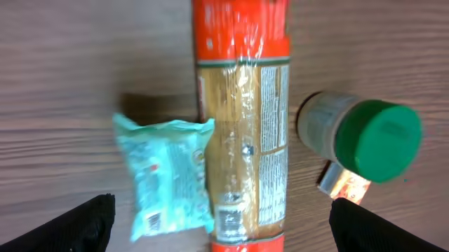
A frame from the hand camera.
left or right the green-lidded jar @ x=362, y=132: right
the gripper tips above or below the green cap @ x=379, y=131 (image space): below
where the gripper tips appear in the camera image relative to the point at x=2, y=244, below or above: above
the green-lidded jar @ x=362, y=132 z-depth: 17.0 centimeters
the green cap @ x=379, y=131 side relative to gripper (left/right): right
